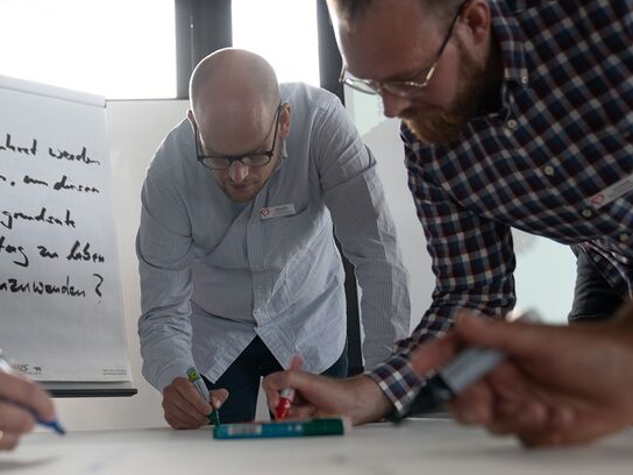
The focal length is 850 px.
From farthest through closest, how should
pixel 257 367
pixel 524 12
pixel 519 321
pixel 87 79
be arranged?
1. pixel 87 79
2. pixel 257 367
3. pixel 524 12
4. pixel 519 321

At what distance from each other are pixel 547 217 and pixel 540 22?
0.31 m

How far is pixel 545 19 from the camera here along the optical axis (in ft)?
4.24

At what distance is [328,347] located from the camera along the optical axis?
7.12 feet

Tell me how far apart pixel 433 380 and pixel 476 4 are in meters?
0.79

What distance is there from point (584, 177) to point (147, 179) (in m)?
1.14

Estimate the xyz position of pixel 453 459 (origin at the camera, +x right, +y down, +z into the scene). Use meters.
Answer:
(0.11, 0.17, 0.68)

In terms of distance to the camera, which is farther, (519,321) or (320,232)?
(320,232)

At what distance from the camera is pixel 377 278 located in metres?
1.92

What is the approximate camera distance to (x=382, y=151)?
2712 mm

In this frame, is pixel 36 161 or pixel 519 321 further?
pixel 36 161

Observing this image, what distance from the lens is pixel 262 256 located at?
2.04 m

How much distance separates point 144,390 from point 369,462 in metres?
2.35

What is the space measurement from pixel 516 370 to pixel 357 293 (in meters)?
2.02

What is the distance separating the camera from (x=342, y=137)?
6.80 feet

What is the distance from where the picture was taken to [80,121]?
2386 millimetres

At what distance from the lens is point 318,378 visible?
1.34 metres

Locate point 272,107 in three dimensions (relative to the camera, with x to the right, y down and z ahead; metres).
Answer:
(-0.10, -0.29, 1.94)

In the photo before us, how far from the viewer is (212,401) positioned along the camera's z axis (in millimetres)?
1576

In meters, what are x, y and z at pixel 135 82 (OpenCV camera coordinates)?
(-0.71, -0.61, 3.33)

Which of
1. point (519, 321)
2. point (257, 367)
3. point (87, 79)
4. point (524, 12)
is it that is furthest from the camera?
point (87, 79)

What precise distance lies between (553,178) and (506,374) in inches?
29.0

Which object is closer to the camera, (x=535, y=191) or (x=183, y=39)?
(x=535, y=191)
